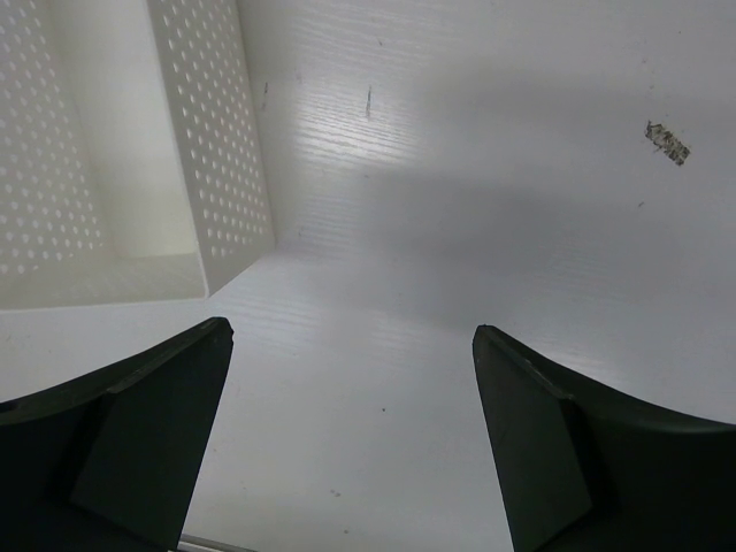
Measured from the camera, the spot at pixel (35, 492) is 6 centimeters away.
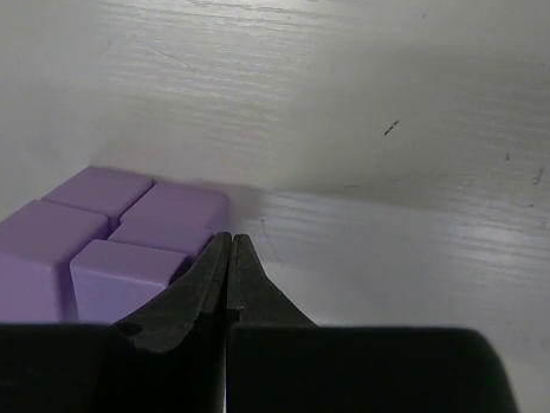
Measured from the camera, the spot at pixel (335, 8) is 14 centimeters away.
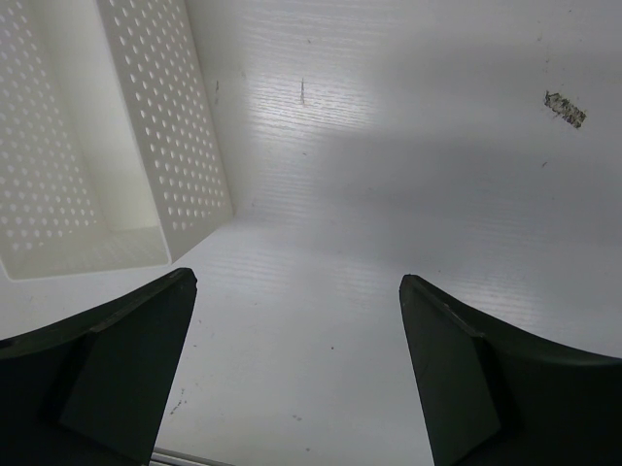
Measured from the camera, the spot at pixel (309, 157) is 28 centimeters away.
